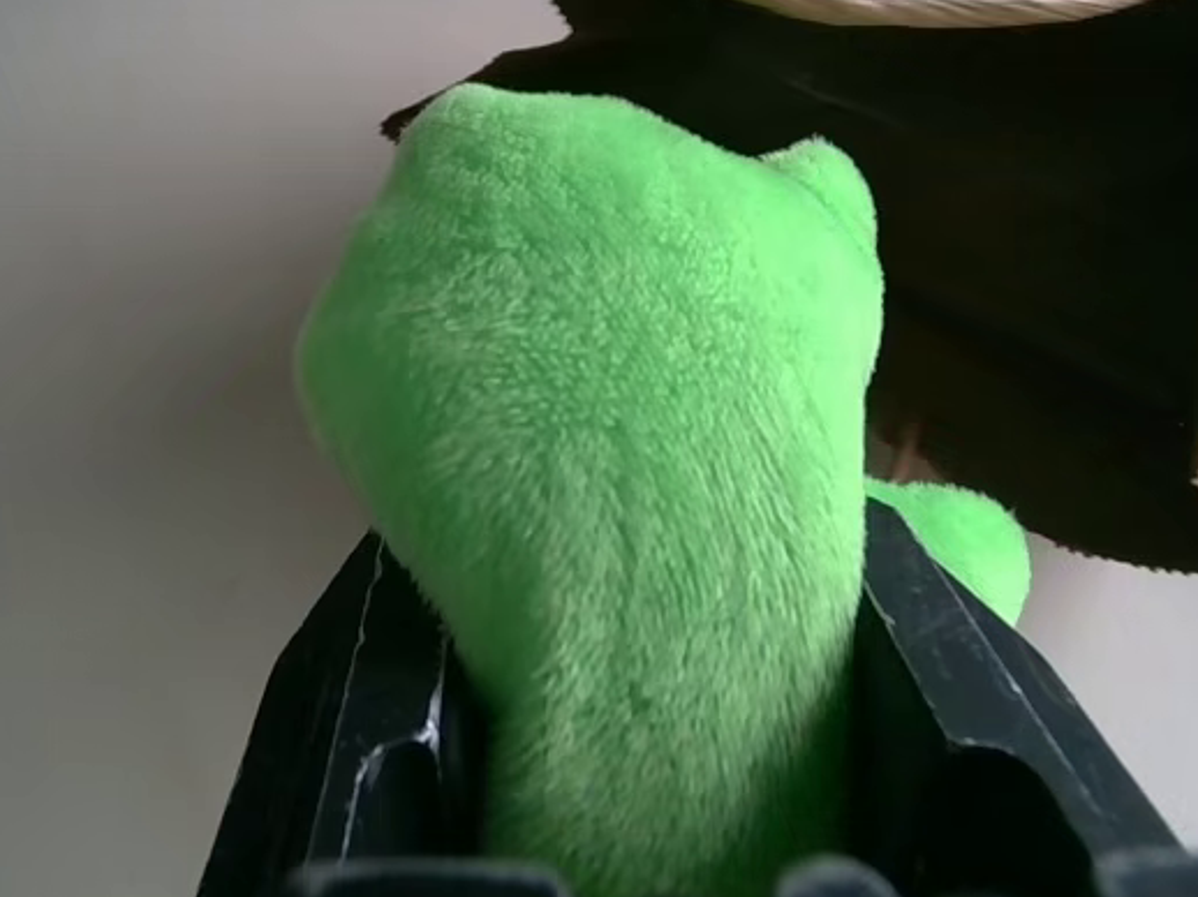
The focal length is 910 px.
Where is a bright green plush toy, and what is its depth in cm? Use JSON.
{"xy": [590, 338], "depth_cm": 6.4}
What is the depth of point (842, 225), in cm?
8.0
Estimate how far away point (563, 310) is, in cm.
6.5
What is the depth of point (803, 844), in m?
0.061
